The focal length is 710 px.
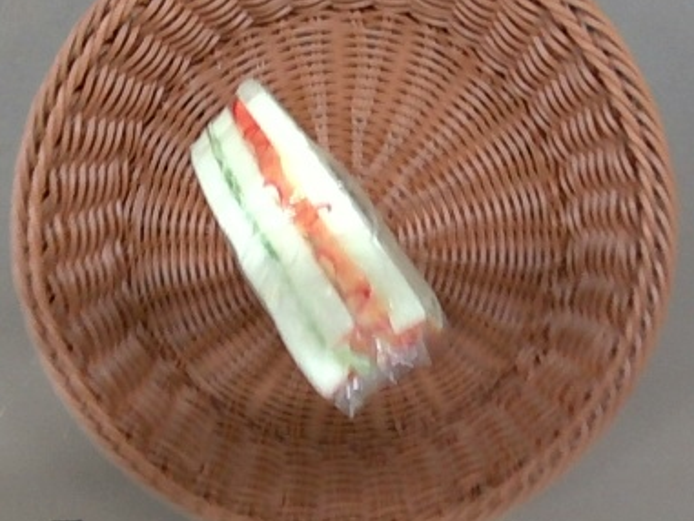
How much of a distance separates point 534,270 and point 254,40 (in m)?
0.17

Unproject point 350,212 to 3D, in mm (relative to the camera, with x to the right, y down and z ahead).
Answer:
(1, -18, 266)

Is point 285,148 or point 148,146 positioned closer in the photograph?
point 285,148

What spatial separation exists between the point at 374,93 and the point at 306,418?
6.56 inches

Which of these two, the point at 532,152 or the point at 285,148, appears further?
the point at 532,152

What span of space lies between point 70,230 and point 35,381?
0.10 m

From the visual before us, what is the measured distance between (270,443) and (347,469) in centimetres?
4.2

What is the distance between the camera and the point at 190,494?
330 mm

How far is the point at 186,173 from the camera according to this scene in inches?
13.64

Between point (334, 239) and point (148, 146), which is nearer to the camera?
point (334, 239)

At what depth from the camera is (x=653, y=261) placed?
12.16 inches

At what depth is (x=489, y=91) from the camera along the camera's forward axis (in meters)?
0.34

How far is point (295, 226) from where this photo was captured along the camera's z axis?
271 mm

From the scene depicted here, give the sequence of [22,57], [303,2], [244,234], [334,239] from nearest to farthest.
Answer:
[334,239]
[244,234]
[303,2]
[22,57]

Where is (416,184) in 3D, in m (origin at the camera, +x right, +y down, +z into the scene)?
(0.033, -0.036, 0.344)

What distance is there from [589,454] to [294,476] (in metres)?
0.16

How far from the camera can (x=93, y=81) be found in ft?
1.01

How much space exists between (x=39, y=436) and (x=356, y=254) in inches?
9.28

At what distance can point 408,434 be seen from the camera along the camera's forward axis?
1.209 ft

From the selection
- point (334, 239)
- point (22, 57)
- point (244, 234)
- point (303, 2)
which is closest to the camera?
point (334, 239)

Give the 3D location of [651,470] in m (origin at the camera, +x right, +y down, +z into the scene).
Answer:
(0.170, 0.118, 0.386)

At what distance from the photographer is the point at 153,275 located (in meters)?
0.36

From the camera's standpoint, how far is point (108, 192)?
13.41 inches
